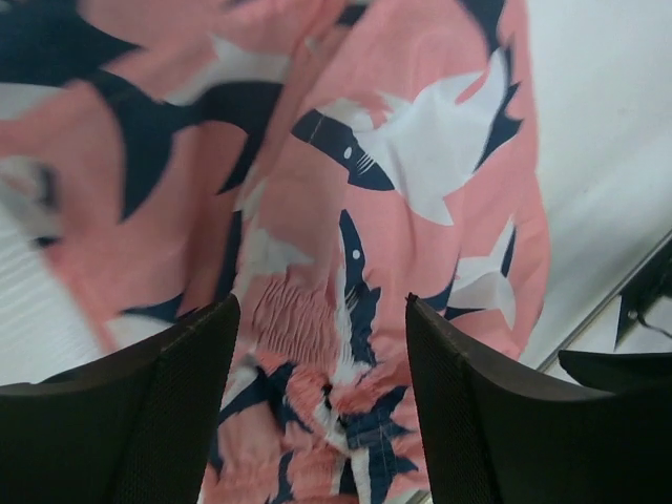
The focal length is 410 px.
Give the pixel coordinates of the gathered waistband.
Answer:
(305,315)

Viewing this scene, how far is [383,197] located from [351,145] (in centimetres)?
3.2

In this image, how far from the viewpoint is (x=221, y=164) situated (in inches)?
7.18

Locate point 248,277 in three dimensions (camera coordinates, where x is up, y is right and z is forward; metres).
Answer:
(-0.010, -0.040, 0.184)

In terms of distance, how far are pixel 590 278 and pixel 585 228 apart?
8.4 cm

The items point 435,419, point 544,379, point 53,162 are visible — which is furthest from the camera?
point 53,162

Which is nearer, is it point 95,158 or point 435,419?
point 435,419

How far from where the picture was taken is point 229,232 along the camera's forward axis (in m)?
0.190

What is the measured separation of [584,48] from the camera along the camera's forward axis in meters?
0.290

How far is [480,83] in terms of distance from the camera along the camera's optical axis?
225 mm

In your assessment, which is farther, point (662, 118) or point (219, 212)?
point (662, 118)

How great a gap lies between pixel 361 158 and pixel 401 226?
0.044 meters

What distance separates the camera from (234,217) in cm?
18.8

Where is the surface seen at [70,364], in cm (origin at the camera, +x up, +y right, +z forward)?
(-4.9, -12.1, 18.4)

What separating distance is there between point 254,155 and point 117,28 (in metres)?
0.069

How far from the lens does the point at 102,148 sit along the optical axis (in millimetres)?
156

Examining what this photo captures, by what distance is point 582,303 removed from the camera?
1.537 feet

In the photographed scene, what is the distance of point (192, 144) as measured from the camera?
17.4cm
